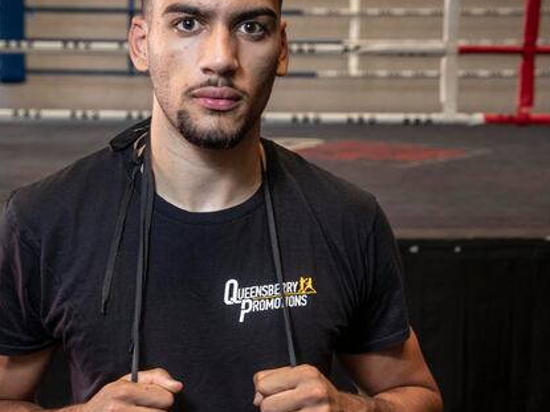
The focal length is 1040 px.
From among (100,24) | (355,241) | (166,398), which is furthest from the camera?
(100,24)

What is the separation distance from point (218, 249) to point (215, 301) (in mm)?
64

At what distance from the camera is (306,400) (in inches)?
44.2

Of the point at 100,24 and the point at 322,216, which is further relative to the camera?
the point at 100,24

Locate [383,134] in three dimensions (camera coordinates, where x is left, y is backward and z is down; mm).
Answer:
(-621, -6040, -409)

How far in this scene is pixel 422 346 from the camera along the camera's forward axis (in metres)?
2.72

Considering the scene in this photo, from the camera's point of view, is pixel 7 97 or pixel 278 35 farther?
pixel 7 97

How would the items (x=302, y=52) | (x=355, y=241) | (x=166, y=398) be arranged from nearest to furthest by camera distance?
(x=166, y=398) < (x=355, y=241) < (x=302, y=52)

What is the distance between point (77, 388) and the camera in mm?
1295

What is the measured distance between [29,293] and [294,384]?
0.37m

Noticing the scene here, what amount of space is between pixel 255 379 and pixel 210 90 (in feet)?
1.09

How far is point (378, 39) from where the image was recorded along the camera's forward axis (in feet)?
32.5

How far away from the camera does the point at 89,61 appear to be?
10.0m

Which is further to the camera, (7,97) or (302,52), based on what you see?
(7,97)

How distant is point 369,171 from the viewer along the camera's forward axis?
4.06 m

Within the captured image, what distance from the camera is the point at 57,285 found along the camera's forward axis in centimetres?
126

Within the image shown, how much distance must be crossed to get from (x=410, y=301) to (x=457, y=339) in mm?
171

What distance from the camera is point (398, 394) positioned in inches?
54.4

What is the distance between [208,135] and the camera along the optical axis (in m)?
1.21

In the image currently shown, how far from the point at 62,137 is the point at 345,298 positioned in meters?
4.48

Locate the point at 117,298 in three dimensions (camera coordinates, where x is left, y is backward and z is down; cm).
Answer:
(19, -124, 11)

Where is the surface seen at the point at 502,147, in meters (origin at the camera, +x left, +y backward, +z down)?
(-1.12, -5.23, -0.29)

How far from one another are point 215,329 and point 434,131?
516 centimetres
